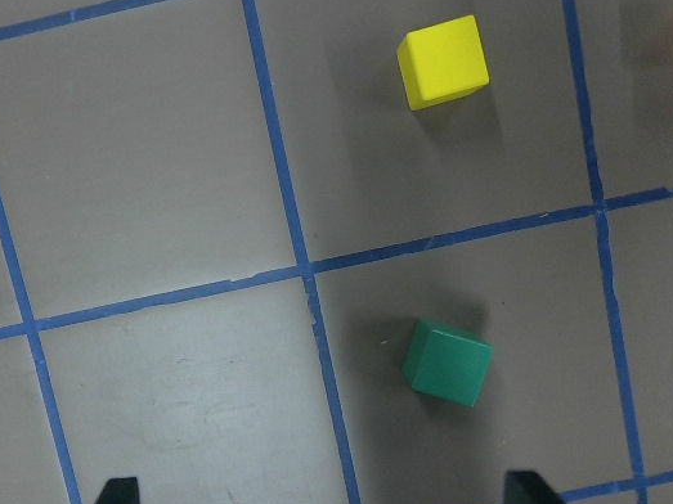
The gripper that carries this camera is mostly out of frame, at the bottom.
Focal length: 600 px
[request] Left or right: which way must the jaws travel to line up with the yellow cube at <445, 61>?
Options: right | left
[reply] right
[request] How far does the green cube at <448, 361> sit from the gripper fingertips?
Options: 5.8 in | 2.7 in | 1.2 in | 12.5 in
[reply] 12.5 in
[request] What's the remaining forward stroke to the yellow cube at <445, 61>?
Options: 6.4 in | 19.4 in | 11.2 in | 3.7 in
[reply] 11.2 in
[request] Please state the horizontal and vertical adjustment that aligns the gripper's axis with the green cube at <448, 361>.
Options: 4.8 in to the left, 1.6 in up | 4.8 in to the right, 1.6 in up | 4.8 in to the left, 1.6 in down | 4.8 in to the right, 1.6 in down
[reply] 4.8 in to the right, 1.6 in down
